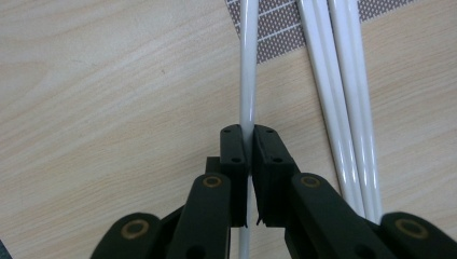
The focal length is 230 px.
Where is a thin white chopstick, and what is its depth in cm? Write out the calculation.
Position in the image: (338, 124)
Edges: (322, 110), (345, 105)
Span in pixels = √((345 - 322)² + (110 - 105)²) = 24 px
Physical span ≈ 1.4 cm
Depth = focal length · physical span / span in pixels = 230 · 1.4 / 24 = 13.4 cm
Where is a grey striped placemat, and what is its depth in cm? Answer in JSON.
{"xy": [281, 36], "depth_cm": 13.5}
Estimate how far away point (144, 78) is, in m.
0.138
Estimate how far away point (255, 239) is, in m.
0.157
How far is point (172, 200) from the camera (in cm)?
15.1
